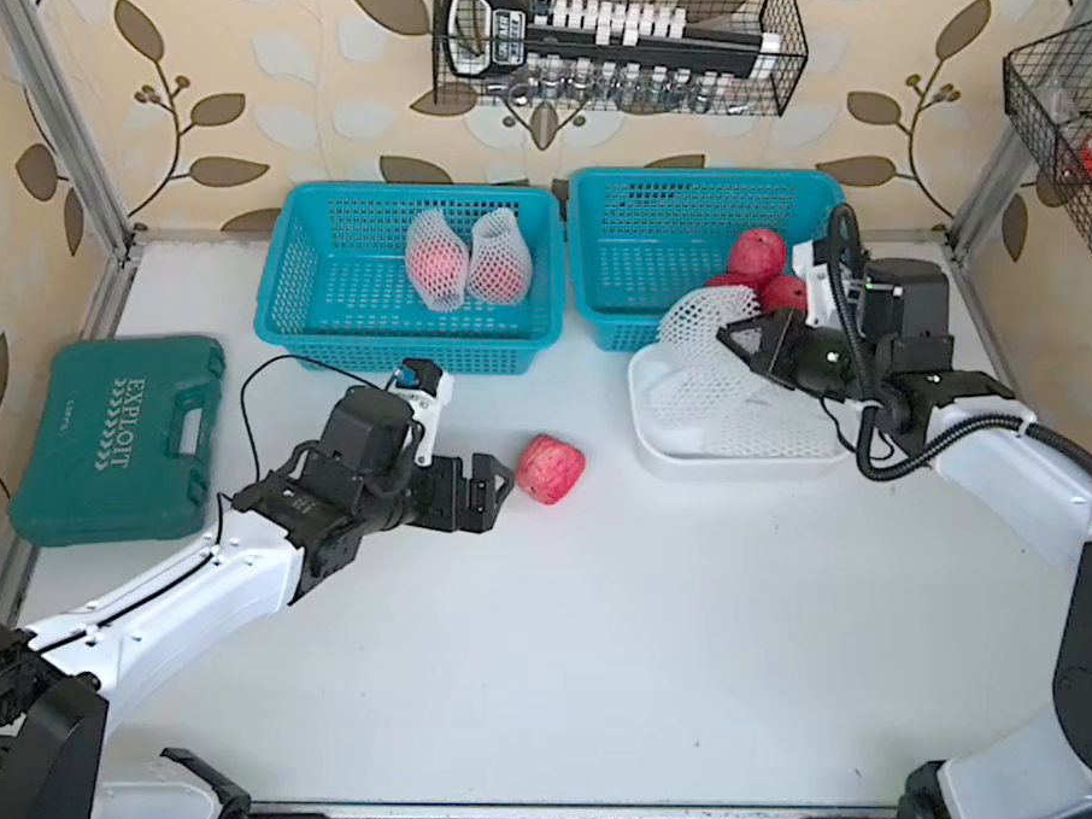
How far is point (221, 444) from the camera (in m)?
1.03
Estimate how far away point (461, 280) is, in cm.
111.0
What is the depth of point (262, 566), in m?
0.57
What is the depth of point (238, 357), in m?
1.10
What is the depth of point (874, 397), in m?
0.68
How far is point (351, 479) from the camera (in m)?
0.66
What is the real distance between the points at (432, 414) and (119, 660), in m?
0.36
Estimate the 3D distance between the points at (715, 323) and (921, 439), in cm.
28.6
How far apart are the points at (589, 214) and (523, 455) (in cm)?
37.6
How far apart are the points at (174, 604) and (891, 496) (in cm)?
78.9
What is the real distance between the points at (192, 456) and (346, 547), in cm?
40.6
